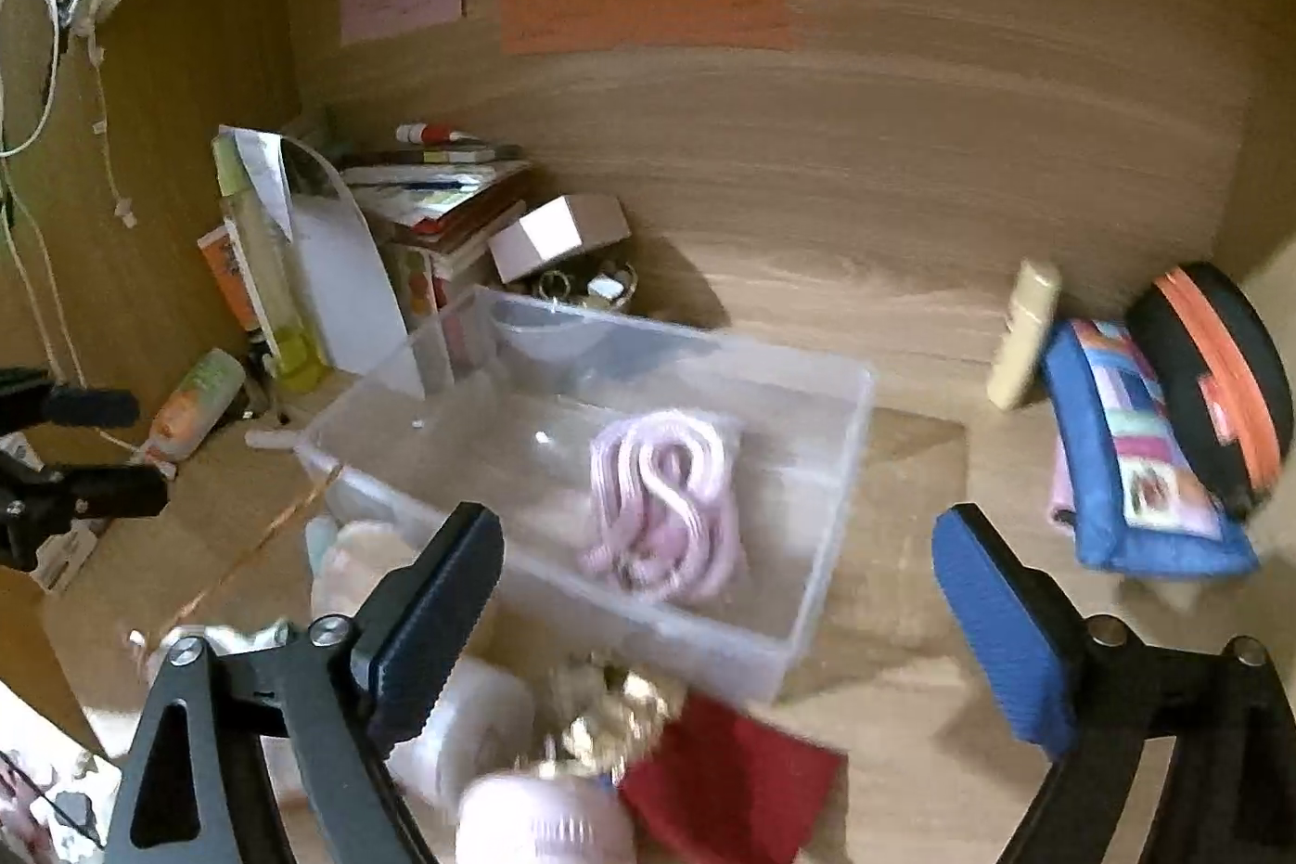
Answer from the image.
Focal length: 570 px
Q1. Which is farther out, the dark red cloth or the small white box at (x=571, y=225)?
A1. the small white box

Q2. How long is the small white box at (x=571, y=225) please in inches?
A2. around 3.6 in

